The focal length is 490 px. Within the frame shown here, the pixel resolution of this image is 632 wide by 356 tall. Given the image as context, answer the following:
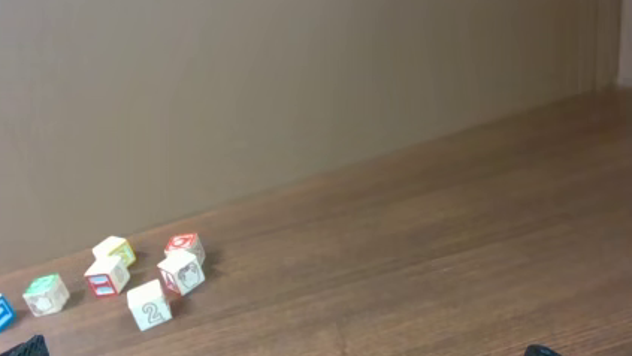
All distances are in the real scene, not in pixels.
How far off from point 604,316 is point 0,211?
629 millimetres

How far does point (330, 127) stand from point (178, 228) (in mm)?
233

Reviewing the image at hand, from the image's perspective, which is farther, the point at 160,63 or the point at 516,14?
the point at 516,14

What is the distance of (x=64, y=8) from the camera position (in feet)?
1.68

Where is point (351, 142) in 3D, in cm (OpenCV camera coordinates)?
(4.5, -4.6, 64.4)

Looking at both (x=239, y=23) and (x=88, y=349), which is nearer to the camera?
(x=88, y=349)

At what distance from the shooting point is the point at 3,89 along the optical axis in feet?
1.72

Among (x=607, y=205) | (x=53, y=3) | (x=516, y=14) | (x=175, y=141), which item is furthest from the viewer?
(x=516, y=14)

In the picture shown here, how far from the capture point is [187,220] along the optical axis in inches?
24.13

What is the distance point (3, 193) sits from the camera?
56.2 cm

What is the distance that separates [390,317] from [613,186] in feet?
0.86

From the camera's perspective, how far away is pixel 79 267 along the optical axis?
1.847ft

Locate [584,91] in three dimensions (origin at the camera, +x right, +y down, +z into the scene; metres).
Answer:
(0.370, -0.118, 0.696)

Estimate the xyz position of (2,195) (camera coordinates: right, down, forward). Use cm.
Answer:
(-38.3, 2.1, 56.2)

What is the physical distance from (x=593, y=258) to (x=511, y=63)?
0.35 metres

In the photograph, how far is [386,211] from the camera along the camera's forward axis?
523mm

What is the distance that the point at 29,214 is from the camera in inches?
22.71

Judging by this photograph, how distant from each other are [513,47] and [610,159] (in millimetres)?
207

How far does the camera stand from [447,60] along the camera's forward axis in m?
0.64

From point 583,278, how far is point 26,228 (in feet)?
1.97

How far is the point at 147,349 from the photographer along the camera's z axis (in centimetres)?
40.1

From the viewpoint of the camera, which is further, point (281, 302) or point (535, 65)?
point (535, 65)

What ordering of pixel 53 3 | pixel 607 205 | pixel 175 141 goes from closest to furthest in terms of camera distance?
pixel 607 205, pixel 53 3, pixel 175 141
